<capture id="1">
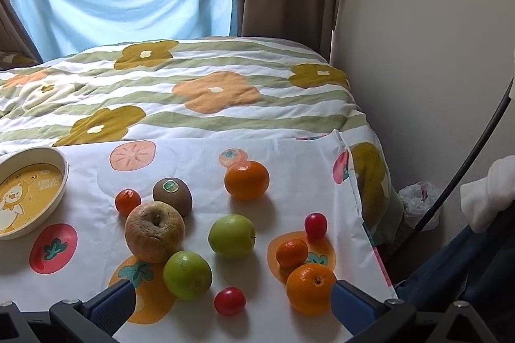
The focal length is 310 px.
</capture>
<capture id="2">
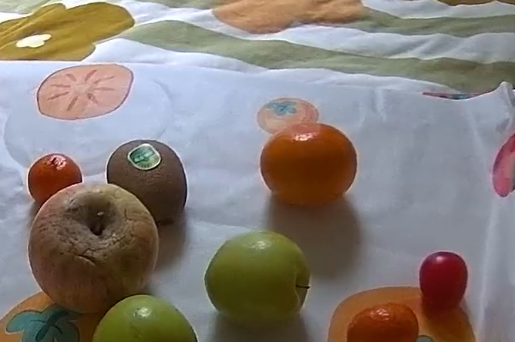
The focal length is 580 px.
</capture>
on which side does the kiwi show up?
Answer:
left
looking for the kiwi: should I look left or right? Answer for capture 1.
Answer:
left
